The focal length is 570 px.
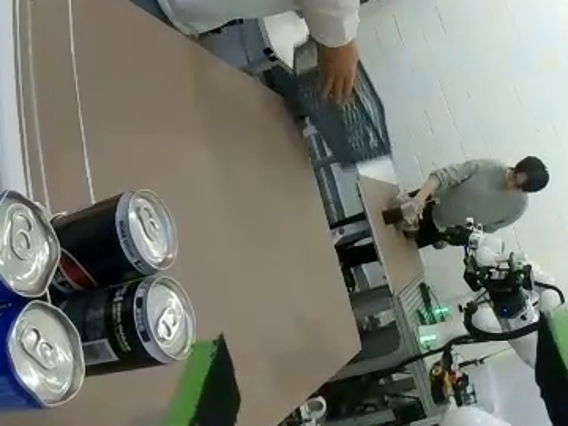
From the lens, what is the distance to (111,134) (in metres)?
0.611

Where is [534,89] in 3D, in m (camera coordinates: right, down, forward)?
(1.928, -0.959, 4.046)

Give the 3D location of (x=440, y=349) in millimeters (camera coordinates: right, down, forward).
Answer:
(721, 649, 2551)

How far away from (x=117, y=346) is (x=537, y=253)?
4.262 metres

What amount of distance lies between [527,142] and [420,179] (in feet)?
2.945

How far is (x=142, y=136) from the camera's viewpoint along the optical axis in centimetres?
67.4

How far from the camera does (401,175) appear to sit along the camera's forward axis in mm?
4448

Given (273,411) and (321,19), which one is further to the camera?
(321,19)

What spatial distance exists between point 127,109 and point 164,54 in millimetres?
162

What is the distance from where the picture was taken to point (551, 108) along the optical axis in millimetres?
3999

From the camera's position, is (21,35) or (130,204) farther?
(21,35)

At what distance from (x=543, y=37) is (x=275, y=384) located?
412.9cm

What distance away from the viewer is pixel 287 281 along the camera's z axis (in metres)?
0.981

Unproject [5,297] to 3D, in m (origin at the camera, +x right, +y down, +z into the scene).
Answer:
(-0.135, 0.041, 0.253)

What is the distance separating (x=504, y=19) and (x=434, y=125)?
104.1cm

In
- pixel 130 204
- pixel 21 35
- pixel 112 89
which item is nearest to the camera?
pixel 130 204

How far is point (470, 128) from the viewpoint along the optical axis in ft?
13.897

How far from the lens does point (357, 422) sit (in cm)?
301.0

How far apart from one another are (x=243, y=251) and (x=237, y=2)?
1.399 feet

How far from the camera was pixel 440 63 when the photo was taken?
4.306m

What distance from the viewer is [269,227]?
3.218 ft

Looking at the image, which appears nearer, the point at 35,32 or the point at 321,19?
the point at 35,32

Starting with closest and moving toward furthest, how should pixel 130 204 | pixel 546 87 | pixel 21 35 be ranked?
pixel 130 204, pixel 21 35, pixel 546 87
